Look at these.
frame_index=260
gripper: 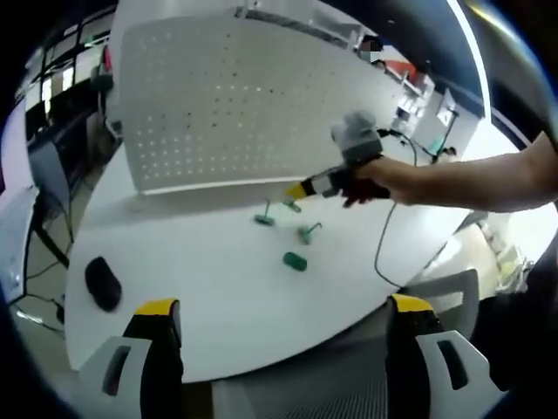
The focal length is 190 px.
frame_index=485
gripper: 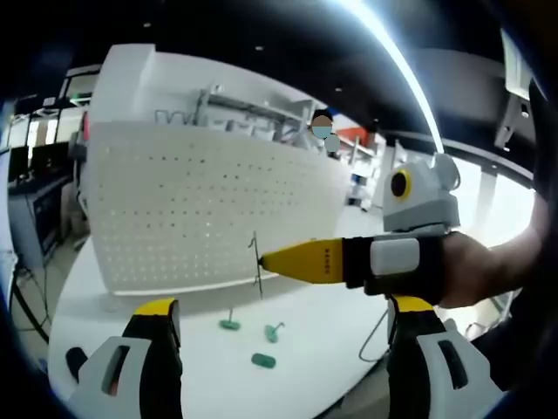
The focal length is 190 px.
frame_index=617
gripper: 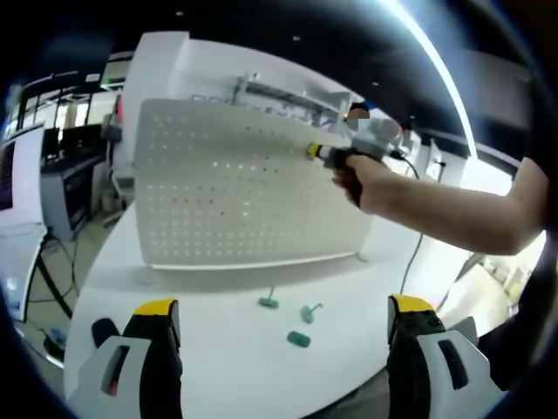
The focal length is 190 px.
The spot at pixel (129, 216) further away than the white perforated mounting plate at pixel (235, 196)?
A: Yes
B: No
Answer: A
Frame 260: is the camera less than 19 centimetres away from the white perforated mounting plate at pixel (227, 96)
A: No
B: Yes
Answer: A
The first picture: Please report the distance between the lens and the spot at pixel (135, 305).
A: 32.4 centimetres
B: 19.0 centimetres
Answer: B
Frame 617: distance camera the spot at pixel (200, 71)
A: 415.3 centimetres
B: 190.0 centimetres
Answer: B
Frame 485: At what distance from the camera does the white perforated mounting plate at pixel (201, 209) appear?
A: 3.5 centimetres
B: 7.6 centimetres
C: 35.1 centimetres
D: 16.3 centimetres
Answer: C
